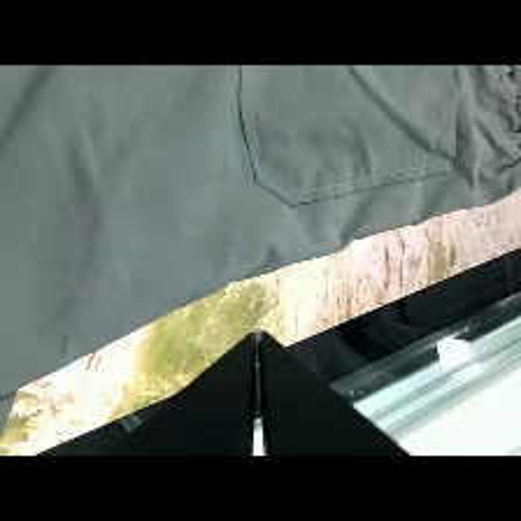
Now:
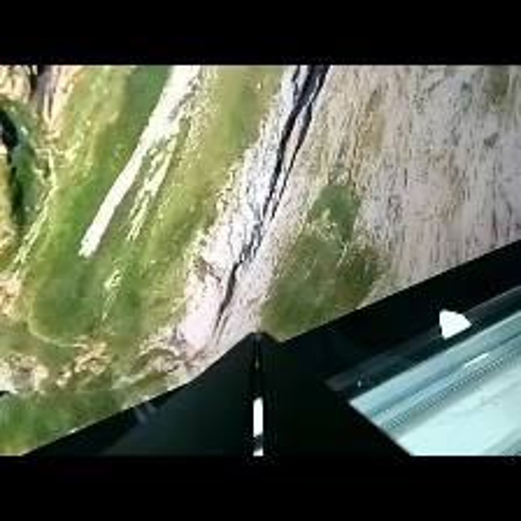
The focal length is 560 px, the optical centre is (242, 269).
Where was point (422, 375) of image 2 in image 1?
[416, 383]
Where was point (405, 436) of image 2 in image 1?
[402, 444]
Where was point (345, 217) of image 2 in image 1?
moved
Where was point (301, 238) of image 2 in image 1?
hidden
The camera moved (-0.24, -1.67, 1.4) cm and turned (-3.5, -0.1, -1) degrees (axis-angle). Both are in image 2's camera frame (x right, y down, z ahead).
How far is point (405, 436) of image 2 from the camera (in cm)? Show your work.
Same point in image 1: (402, 444)
Lens distortion: small
With the camera's turn undone = (402, 444) rotated by (3.5, 0.1, 1) degrees = (398, 410)
Disparity in y = 410 - 436 = -26 px
Pixels from centre = 410 - 269 = 141 px
Depth = (focal length * move down - pixels from centre * move ahead) / disparity = (560 * (-1.67) - 141 * 1.4) / (-26) = (-935.2 - 197.4) / (-26) = -1132.6 / (-26) = 43.6 cm
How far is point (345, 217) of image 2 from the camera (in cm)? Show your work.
Same point in image 1: it moved, so can't triangulate
Estimated depth: about 38.7 cm
